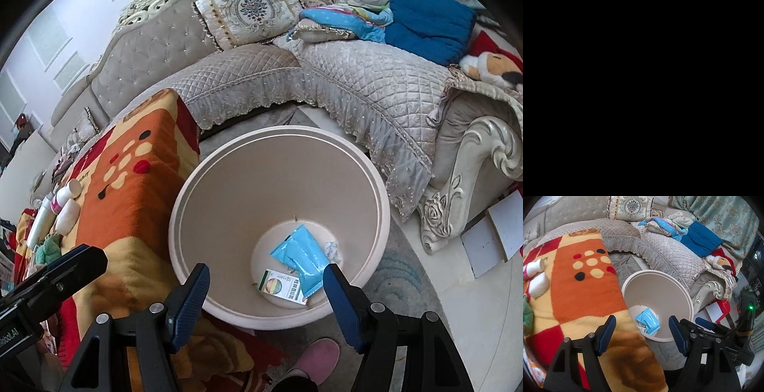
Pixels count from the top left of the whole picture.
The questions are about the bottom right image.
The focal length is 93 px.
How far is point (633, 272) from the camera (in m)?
0.966
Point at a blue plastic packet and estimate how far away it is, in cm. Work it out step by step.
Pixel: (648, 320)
Opposite edges: (641, 312), (656, 331)
Span in pixels = √((656 - 641)² + (331 - 312)²) = 24 px
True span ≈ 12.1 cm
Depth = focal length × true span / span in pixels = 93 × 12.1 / 24 = 46.9 cm
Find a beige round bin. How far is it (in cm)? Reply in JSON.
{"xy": [673, 289], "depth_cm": 38.3}
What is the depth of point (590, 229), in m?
0.355
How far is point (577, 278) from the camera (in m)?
0.171
